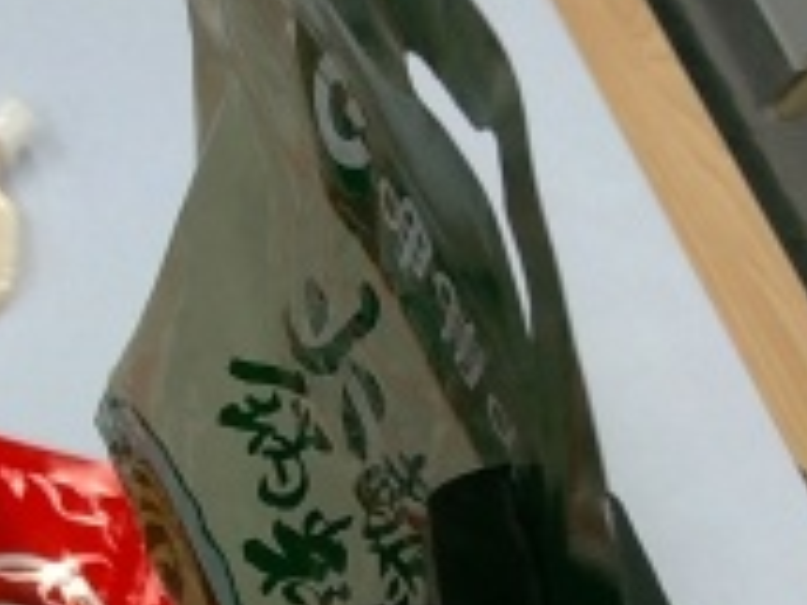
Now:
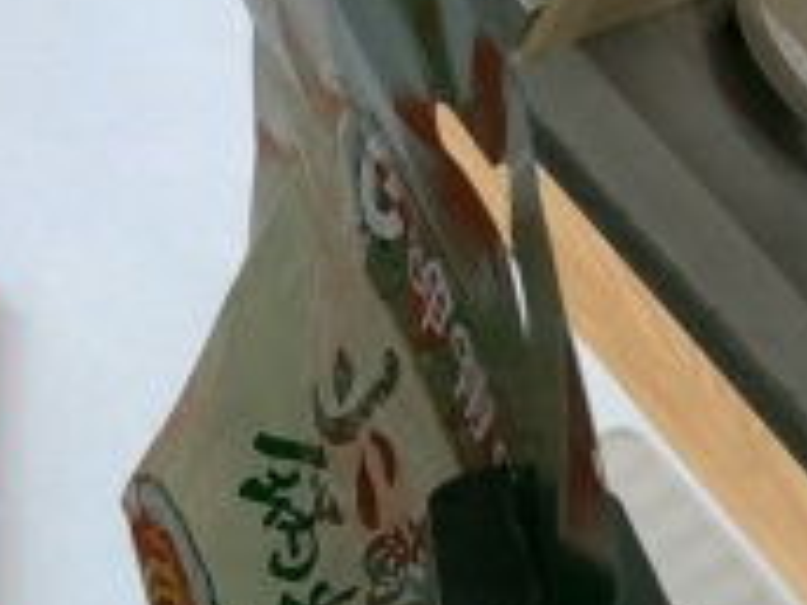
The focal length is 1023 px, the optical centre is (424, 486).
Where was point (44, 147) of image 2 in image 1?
hidden
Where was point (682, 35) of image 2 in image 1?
out of view
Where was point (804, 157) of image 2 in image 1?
out of view
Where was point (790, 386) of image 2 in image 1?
out of view
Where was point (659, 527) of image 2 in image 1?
out of view
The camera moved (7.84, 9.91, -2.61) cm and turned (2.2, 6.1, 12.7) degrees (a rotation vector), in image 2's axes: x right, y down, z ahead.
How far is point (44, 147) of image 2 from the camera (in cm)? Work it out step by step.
In image 1: hidden, so can't triangulate
Depth ≈ 40.4 cm
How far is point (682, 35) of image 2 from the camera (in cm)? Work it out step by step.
In image 1: out of view, so can't triangulate
Depth ≈ 184.6 cm
